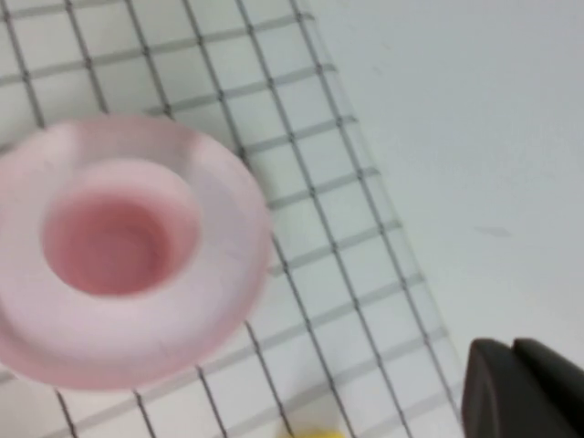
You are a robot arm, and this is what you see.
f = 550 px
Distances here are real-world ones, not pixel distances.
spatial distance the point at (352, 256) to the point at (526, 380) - 12 inches
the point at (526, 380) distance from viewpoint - 4 inches
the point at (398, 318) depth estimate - 15 inches
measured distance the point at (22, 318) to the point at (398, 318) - 9 inches
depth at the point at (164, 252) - 14 inches
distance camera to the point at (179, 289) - 14 inches
